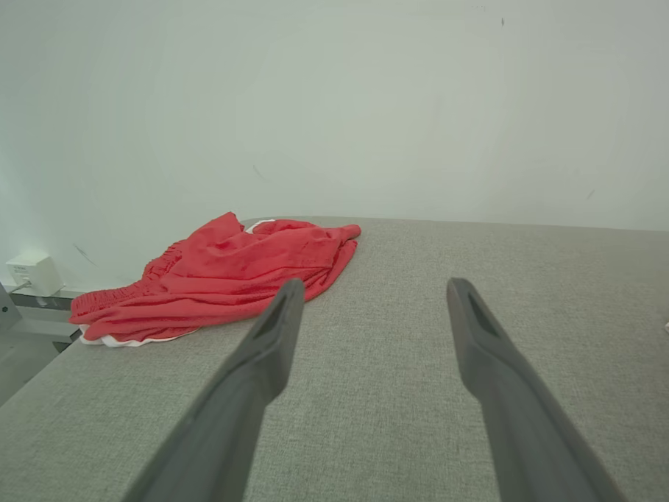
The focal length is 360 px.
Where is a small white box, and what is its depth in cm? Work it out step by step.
Position in the image: (33, 272)
Opposite edges: (29, 250), (39, 296)
Apparent size = sqrt((39 - 29)^2 + (296 - 250)^2) = 47 px
Physical size ≈ 11.1 cm
Distance = focal length * physical size / apparent size = 360 * 11.1 / 47 = 85.0 cm
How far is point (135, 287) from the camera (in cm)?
33.9
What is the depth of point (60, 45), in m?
0.577
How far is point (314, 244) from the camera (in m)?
0.331
